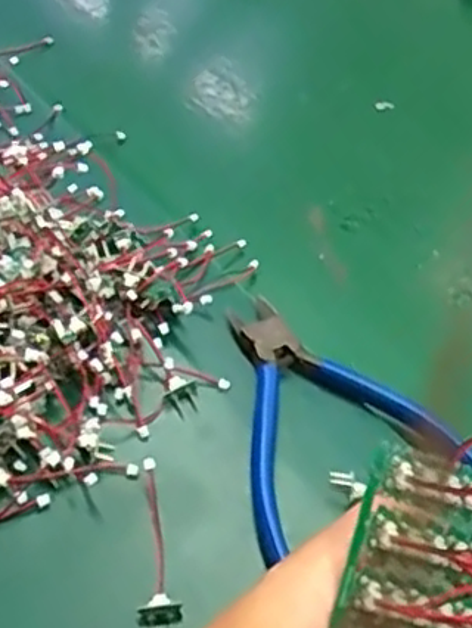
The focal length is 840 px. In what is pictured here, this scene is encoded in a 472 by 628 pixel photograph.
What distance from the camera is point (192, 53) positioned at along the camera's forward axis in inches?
45.45

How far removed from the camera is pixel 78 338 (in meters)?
0.37

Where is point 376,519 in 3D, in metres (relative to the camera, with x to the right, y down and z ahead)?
(0.042, 0.061, 0.261)

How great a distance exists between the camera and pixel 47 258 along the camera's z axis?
1.252ft

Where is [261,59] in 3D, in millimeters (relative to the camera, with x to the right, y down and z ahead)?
(35, -350, 1125)

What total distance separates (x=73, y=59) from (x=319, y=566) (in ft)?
3.38

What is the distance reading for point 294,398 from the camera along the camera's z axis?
38.5 cm

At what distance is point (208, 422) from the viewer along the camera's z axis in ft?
1.23

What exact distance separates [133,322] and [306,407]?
8.9 cm

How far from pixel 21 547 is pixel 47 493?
22mm

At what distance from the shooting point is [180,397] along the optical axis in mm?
379

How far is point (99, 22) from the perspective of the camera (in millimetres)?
1150

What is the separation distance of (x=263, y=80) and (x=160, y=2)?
0.18m

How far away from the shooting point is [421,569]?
261 mm

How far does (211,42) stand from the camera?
3.731 ft

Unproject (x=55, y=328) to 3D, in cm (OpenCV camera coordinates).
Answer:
(-7.7, 0.5, 36.5)
